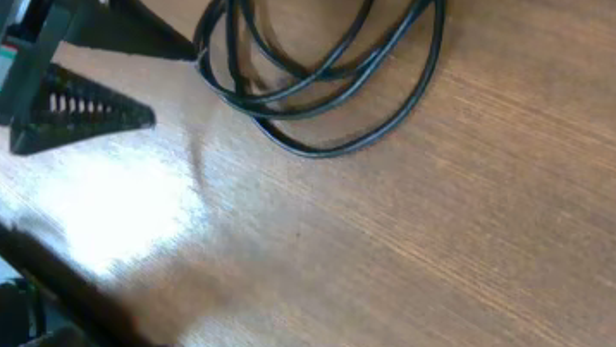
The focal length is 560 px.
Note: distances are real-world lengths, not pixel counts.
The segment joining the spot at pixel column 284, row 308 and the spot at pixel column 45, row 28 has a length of 20.8 cm.
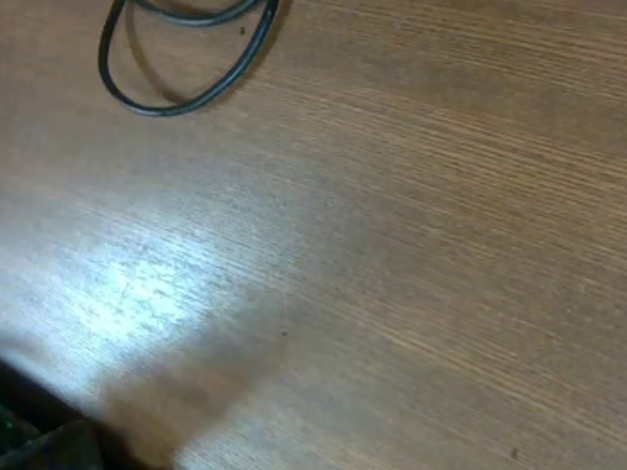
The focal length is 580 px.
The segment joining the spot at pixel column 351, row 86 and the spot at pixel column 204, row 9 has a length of 11.0 cm.
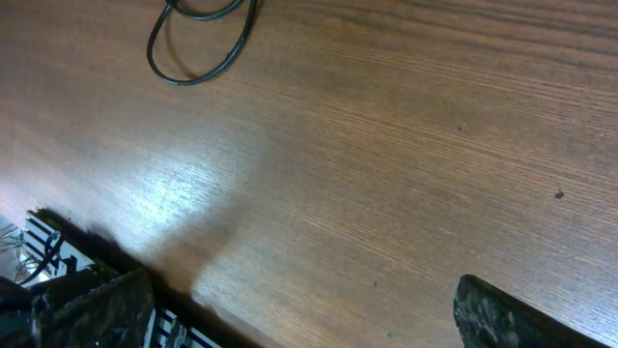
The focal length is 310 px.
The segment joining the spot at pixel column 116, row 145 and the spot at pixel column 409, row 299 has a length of 38.8 cm.
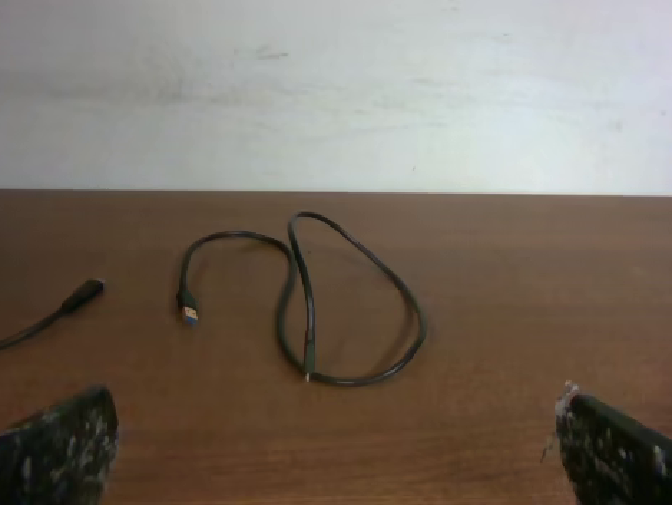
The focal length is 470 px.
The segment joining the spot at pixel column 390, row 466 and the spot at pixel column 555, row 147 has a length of 50.4 cm.
